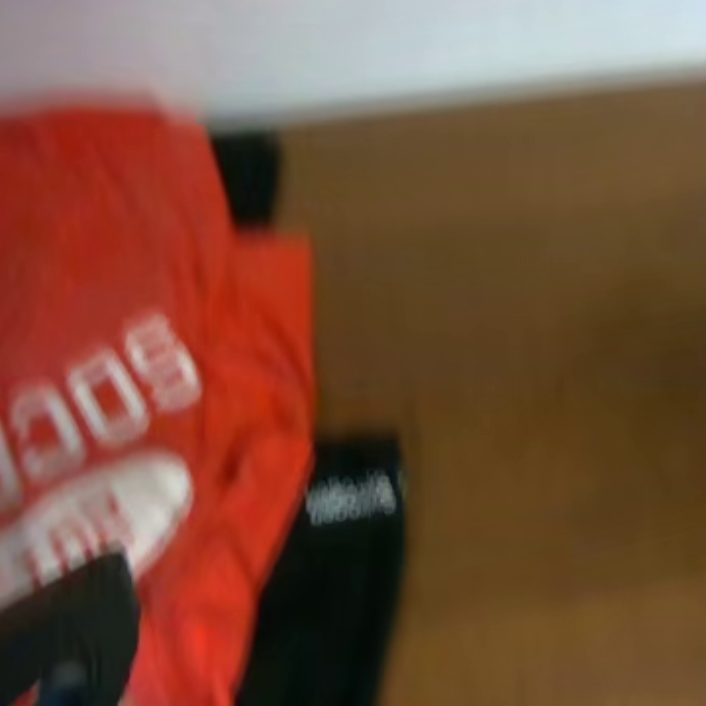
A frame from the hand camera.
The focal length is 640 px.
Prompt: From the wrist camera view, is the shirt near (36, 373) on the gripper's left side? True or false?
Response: True

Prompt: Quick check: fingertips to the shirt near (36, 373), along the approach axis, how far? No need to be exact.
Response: 25 cm

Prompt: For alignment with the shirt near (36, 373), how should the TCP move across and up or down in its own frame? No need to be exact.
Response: Left 24 cm and down 10 cm

